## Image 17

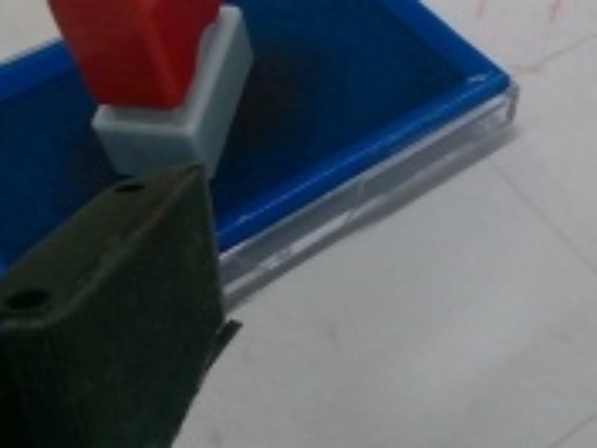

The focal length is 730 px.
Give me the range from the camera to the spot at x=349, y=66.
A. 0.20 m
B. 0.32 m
A. 0.20 m
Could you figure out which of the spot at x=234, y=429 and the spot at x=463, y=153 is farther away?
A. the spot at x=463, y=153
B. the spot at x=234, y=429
A. the spot at x=463, y=153
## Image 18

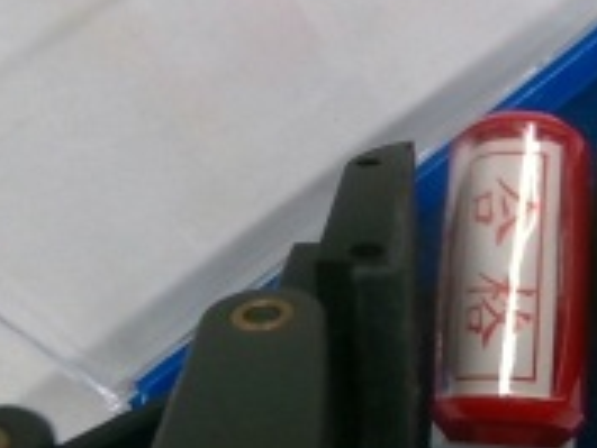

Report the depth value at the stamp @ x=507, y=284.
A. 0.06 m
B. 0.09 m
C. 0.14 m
B. 0.09 m
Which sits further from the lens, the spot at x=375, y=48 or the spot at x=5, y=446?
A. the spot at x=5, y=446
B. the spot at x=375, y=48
B. the spot at x=375, y=48
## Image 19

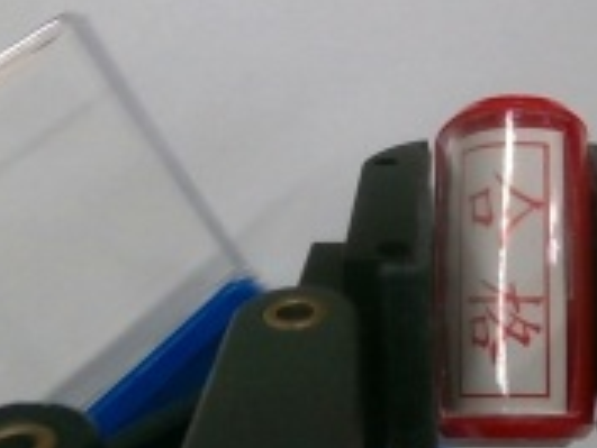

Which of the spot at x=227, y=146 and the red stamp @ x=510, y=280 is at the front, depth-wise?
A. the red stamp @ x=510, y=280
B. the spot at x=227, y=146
A. the red stamp @ x=510, y=280
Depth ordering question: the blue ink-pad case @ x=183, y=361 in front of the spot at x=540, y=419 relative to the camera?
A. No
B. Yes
A. No
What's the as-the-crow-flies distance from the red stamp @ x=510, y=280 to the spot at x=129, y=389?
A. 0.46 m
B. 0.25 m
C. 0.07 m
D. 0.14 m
D. 0.14 m
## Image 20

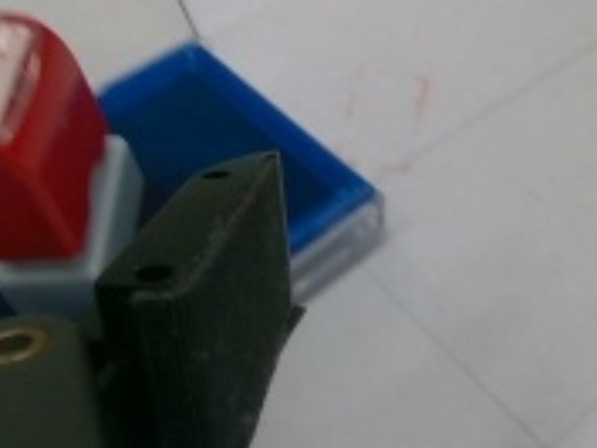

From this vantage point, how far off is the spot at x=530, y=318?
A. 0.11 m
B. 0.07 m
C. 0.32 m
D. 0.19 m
D. 0.19 m
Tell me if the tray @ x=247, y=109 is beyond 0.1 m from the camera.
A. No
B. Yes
B. Yes
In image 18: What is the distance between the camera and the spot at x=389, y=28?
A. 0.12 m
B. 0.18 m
B. 0.18 m
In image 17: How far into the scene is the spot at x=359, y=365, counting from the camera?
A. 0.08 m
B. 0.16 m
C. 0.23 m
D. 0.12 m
B. 0.16 m
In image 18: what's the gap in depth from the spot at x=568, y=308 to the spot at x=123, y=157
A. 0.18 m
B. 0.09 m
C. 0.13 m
B. 0.09 m
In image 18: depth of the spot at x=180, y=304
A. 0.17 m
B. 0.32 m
A. 0.17 m
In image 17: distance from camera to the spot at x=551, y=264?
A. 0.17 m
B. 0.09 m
A. 0.17 m
